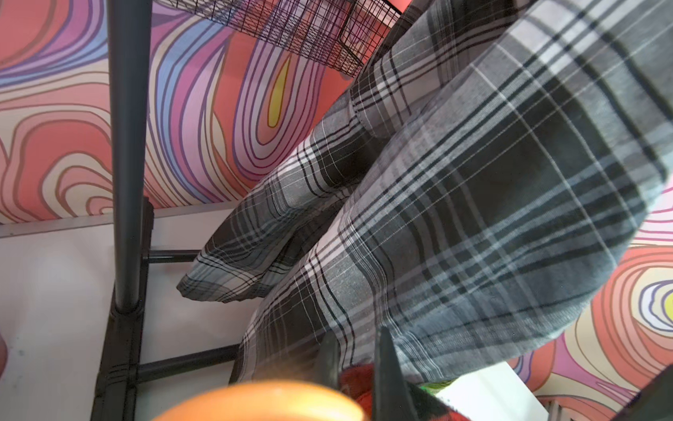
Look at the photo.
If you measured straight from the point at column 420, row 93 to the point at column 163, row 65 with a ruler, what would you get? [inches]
About 15.0 inches.
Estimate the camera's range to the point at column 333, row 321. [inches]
About 7.3 inches.
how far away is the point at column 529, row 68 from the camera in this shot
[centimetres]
About 10.7 centimetres.
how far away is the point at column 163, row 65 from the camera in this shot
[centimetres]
About 37.9 centimetres.
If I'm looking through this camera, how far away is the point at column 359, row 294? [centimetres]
About 17.3 centimetres.
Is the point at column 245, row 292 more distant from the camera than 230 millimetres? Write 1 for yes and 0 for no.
1
